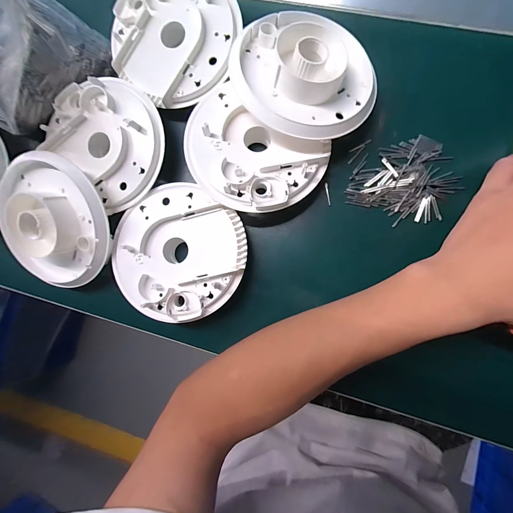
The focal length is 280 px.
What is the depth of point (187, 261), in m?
0.24
